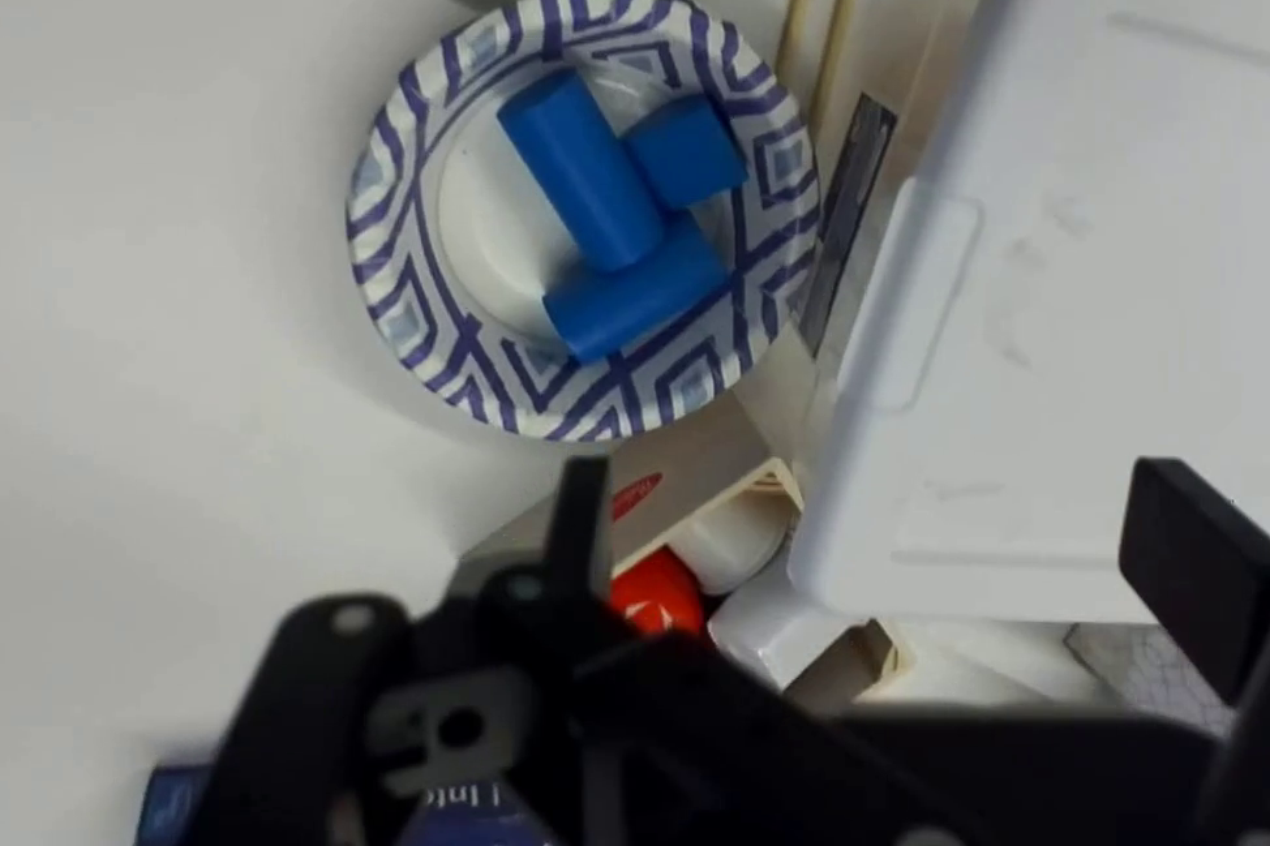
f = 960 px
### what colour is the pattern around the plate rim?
The rim pattern is mostly purple-blue on white.

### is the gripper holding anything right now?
No, the gripper's jaws are open with nothing held between them.

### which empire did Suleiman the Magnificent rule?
He ruled the Ottoman Empire.

### i wonder if the patterned bowl at (387, 206) is wider than 6 cm
yes

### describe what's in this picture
A black gripper is over a white surface with a patterned paper plate holding three blue blocks, next to a large white plastic lid or bin and an open box with red and white items in it.

### please estimate depth for the patterned bowl at (387, 206)
(in centimetres) Number only.
28.0

